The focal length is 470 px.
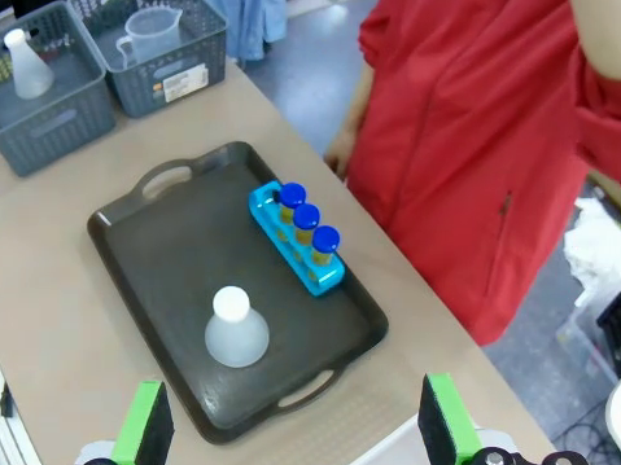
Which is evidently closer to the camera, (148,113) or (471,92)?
(471,92)

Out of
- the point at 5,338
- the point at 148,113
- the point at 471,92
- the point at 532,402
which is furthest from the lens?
the point at 532,402

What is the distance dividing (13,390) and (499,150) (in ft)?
2.321

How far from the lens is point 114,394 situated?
55.9 centimetres

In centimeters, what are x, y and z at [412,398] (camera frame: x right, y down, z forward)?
(13.9, 22.0, 59.4)

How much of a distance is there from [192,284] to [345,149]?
35.7cm

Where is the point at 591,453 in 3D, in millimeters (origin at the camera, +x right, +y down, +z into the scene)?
(1052, 798, 1382)

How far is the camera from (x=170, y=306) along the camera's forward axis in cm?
62.1

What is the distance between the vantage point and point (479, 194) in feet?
1.835

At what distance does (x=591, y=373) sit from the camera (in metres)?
1.534

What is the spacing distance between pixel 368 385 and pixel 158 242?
36.1cm

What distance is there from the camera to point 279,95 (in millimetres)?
2087

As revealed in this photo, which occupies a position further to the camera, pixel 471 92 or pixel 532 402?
pixel 532 402

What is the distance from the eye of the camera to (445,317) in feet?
2.141

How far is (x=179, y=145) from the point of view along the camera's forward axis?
2.503 ft

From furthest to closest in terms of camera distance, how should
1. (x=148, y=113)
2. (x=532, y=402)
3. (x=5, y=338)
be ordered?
(x=532, y=402) > (x=148, y=113) > (x=5, y=338)

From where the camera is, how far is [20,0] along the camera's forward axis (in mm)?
1490

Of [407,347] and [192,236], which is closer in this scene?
[407,347]

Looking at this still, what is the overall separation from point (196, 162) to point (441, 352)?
466 millimetres

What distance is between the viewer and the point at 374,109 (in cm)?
66.0

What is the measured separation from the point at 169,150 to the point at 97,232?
0.191 m

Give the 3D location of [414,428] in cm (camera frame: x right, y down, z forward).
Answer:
(13.9, 25.5, 57.2)

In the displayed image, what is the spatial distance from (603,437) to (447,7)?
167.0cm
